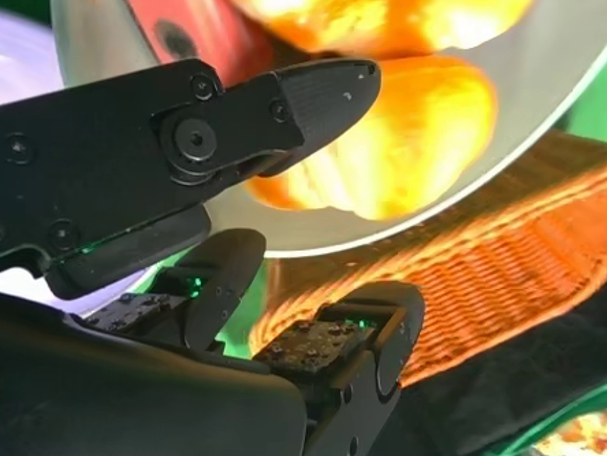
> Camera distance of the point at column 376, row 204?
205mm
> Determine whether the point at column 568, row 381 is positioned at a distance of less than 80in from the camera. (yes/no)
Yes
